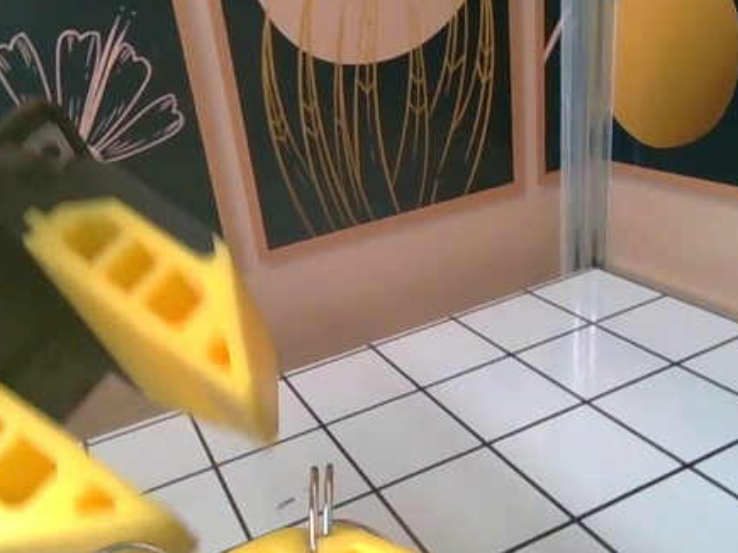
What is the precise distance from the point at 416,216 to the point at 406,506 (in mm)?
366

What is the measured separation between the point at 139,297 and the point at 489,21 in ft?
2.254

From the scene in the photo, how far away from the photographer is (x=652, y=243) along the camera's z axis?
0.797 metres

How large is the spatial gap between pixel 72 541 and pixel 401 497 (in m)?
0.412

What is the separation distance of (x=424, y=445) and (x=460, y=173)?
34.6cm

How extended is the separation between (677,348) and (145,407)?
508 millimetres

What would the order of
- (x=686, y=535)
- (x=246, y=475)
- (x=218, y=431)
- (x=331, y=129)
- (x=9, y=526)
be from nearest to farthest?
(x=9, y=526)
(x=686, y=535)
(x=246, y=475)
(x=218, y=431)
(x=331, y=129)

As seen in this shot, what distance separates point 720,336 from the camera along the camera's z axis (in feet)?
2.133

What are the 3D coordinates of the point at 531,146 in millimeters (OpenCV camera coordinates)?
(187, -149, 809)

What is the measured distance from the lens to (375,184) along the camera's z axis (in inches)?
28.70

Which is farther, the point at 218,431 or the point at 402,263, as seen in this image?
the point at 402,263

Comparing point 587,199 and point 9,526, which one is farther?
point 587,199

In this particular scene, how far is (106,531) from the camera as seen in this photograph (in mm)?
102

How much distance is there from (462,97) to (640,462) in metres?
0.422

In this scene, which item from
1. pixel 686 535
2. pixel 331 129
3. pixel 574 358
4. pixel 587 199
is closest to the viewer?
pixel 686 535

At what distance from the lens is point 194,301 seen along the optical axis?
0.132 meters

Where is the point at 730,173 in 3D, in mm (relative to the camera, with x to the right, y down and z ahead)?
(347, -98, 689)

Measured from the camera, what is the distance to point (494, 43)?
0.746m

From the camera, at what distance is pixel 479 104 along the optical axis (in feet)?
2.493

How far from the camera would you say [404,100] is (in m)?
0.718

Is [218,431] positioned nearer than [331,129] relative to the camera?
Yes

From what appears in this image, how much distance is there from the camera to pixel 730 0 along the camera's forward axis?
64.5cm

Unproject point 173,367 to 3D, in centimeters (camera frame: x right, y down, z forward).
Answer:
(-3.8, 1.8, 12.8)
